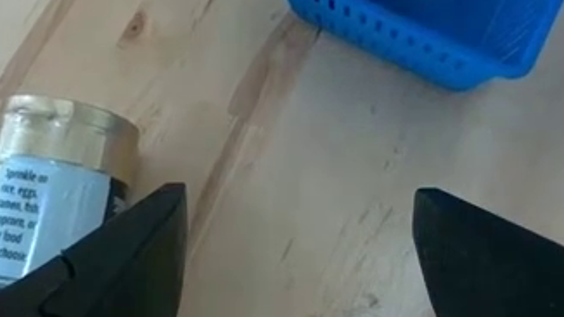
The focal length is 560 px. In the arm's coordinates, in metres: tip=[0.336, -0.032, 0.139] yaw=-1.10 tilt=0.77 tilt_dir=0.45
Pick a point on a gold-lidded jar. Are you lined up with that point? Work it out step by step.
Gold-lidded jar: pixel (30, 210)
Going straight down, the gripper lands at: (273, 288)
Gap right in the image ≈ -0.084 m
Gap up in the image ≈ 0.019 m
Image right, in the arm's axes = (cos(yaw), sin(yaw)) = (cos(-1.10), sin(-1.10)) = (0.454, -0.891)
Image up, in the arm's axes = (-sin(yaw), cos(yaw)) = (0.891, 0.454)
Move = gap right * image right + gap up * image up = -0.084 * (0.454, -0.891) + 0.019 * (0.891, 0.454) = (-0.021, 0.083) m
Target = tip + move = (0.336, -0.032) + (-0.021, 0.083) = (0.315, 0.051) m
Distance to move = sqrt((-0.021)^2 + 0.083^2) = 0.086 m
Lined up (within 0.02 m)? 0.086 >= 0.02, so no
